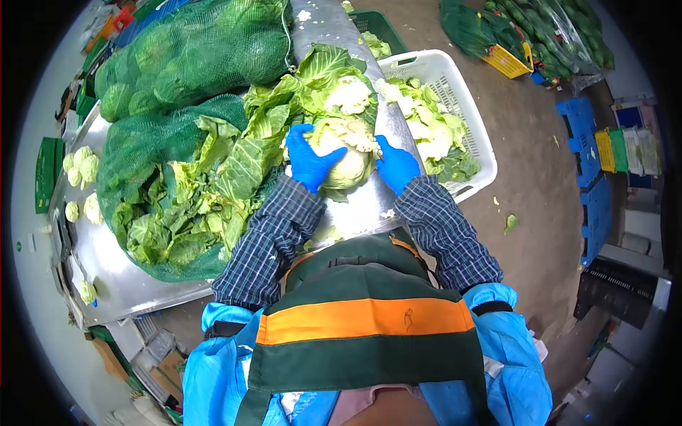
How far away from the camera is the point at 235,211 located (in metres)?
0.500

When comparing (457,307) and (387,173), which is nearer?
(457,307)

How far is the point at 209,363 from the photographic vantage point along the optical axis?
13.9 centimetres

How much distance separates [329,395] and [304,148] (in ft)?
1.224

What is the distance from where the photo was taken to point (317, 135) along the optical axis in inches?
15.50

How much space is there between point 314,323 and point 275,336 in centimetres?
4.7

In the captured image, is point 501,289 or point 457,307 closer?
point 457,307

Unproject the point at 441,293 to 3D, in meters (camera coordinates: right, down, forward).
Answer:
(0.112, 0.087, 0.227)

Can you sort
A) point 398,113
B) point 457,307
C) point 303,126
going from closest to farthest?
point 457,307, point 303,126, point 398,113

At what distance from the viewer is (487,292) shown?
24.8 centimetres

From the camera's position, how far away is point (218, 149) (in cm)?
46.4

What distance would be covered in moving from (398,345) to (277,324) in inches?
5.01

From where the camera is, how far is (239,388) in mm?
140

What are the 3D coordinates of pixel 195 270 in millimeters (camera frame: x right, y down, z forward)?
(-399, 136, 470)

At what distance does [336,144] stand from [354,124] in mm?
53

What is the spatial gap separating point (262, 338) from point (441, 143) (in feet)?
2.773

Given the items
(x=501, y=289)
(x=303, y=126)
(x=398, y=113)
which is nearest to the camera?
(x=501, y=289)

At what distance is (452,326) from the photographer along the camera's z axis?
0.588 ft

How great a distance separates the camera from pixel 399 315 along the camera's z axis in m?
0.196

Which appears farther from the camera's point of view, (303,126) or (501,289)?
(303,126)

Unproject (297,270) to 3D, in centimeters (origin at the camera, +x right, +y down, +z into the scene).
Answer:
(-10.4, 11.2, 45.7)

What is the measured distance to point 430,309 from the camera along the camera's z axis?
0.664 feet

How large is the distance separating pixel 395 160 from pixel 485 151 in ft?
2.083
